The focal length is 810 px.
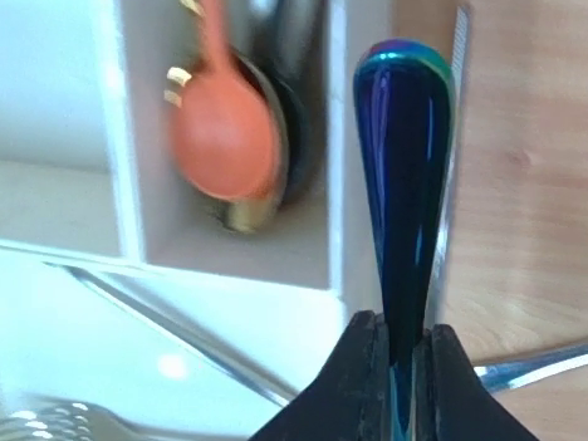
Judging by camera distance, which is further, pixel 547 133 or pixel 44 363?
pixel 44 363

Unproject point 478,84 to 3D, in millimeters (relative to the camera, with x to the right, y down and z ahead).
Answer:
(70, -51, 300)

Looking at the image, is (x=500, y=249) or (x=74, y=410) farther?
(x=74, y=410)

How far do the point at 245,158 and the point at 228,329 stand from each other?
0.123 metres

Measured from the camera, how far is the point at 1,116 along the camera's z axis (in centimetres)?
37.7

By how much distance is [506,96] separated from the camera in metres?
0.298

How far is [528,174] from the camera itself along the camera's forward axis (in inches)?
12.11

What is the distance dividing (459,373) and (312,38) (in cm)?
21.2

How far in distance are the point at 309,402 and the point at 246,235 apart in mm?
216

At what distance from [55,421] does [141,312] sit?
95 millimetres

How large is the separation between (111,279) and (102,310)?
0.066 ft

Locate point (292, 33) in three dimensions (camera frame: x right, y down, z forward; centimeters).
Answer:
(0.1, -6.6, 29.0)

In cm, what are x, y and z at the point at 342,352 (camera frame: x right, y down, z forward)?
(0.8, 2.0, 12.2)

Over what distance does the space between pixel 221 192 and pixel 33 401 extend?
218mm

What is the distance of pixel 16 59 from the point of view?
14.24 inches

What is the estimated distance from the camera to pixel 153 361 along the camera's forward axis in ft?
1.337

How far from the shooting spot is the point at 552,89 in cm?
29.1

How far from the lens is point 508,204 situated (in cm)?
31.5

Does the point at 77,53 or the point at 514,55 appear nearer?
the point at 514,55

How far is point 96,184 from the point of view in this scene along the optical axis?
36.1 centimetres

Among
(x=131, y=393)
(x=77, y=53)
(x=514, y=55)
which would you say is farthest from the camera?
(x=131, y=393)

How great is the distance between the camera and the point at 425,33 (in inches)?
11.80

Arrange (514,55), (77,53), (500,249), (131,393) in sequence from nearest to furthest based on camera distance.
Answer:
(514,55) < (500,249) < (77,53) < (131,393)
